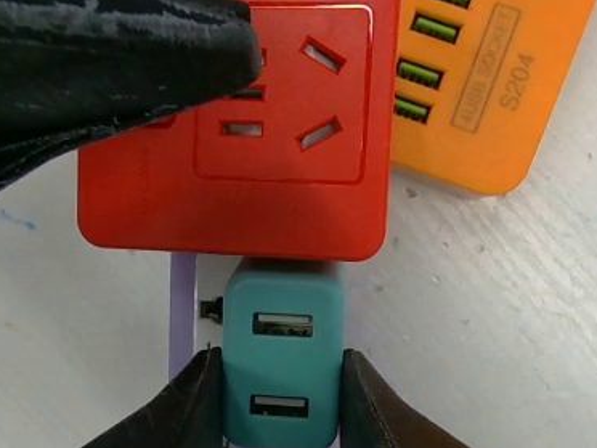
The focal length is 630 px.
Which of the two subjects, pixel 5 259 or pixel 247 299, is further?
pixel 5 259

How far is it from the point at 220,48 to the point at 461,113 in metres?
0.11

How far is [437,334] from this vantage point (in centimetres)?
20.2

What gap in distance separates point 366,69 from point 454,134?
64mm

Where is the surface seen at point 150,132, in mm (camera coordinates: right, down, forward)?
(-28, -17, 119)

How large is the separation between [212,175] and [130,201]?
17mm

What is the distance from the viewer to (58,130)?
7.5 centimetres

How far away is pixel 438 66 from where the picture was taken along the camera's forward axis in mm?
172

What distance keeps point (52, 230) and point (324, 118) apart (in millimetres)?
133

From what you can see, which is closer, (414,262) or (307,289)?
(307,289)

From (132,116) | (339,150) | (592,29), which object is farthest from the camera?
(592,29)

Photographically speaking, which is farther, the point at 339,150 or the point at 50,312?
the point at 50,312

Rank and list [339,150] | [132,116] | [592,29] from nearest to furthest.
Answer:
[132,116] → [339,150] → [592,29]

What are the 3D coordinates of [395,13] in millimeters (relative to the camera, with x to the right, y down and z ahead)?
(17, -36, 114)

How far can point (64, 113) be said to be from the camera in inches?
2.84

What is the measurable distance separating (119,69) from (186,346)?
0.372 feet

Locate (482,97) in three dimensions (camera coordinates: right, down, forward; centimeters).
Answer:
(4.8, -3.3, 17.1)

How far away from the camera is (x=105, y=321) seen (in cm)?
21.2

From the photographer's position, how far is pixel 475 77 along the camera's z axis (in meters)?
0.17

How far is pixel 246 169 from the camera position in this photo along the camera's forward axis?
0.386 ft

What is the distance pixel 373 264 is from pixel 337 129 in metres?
0.09

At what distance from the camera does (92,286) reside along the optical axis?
21.2 centimetres

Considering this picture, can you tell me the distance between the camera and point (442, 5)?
17.1 centimetres
